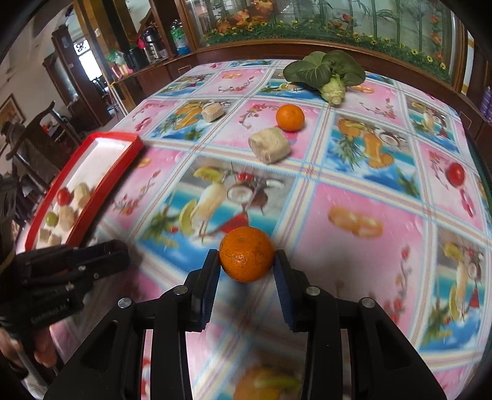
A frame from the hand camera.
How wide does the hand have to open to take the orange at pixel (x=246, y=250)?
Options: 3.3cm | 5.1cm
3.3cm
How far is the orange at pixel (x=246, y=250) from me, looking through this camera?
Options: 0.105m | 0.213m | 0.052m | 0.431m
0.105m
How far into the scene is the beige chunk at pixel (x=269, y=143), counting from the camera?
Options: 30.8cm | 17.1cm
17.1cm
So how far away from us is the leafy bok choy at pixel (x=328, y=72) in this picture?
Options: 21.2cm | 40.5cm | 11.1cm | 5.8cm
21.2cm
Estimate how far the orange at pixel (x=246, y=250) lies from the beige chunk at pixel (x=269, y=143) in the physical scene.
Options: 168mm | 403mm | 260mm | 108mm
108mm
